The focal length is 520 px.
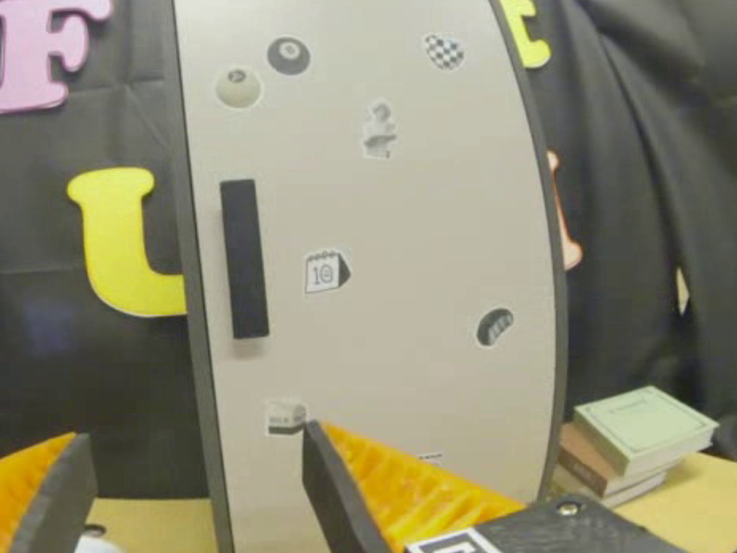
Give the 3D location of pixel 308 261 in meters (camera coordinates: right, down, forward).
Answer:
(-0.044, -0.013, 0.378)

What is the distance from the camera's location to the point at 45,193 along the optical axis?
24.06 inches

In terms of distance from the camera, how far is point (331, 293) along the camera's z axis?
1.256 feet

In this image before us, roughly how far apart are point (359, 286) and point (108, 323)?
46.6cm

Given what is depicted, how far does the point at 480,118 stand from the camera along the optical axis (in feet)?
1.33

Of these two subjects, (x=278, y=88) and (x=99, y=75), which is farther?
(x=99, y=75)

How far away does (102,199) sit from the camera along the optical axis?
0.63 meters

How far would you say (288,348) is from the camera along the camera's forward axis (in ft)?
1.25

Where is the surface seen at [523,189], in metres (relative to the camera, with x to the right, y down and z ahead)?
(0.136, -0.076, 0.421)

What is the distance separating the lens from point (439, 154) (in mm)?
394

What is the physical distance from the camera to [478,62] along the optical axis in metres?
0.41

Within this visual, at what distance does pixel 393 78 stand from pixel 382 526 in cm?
36.8

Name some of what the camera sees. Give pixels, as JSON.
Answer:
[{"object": "cabinet door", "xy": [367, 235]}]

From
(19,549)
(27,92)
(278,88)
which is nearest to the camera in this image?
(19,549)

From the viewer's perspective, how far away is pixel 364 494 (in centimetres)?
11.8

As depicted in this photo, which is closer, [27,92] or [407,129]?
[407,129]

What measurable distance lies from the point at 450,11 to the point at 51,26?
0.63 meters

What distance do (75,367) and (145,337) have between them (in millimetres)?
122
